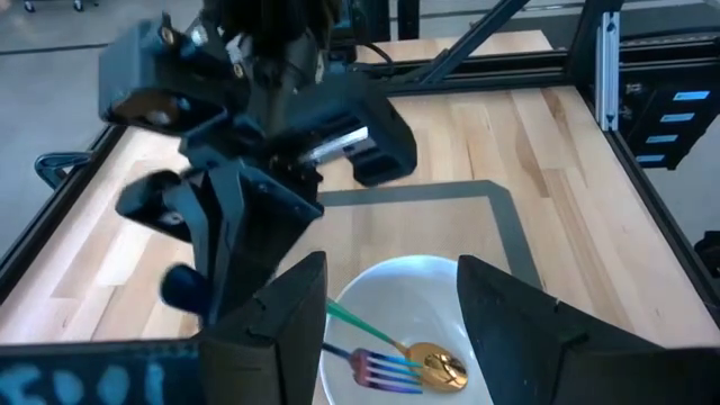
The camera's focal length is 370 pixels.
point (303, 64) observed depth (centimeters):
23
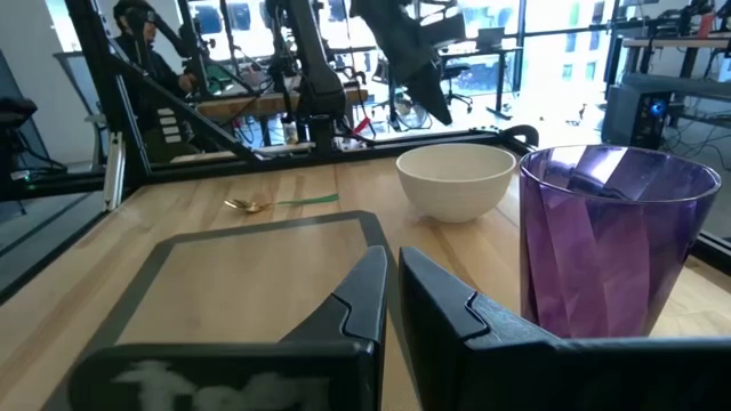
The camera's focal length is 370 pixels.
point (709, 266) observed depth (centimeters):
36
